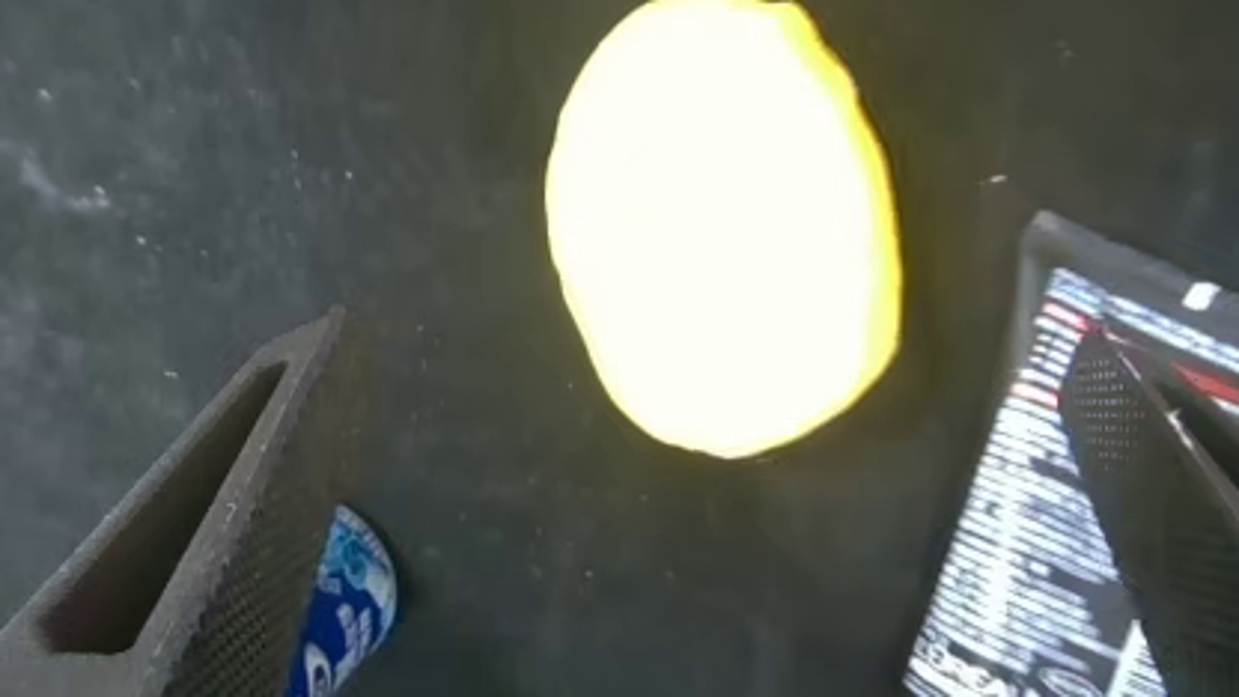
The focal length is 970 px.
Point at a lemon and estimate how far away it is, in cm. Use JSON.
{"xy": [722, 215], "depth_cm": 15.0}
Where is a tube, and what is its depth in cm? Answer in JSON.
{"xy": [1094, 600], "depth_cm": 18.3}
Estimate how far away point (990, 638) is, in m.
0.186
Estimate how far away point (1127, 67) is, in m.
0.184
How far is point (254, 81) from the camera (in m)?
0.204
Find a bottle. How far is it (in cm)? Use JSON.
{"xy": [335, 632], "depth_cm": 20.7}
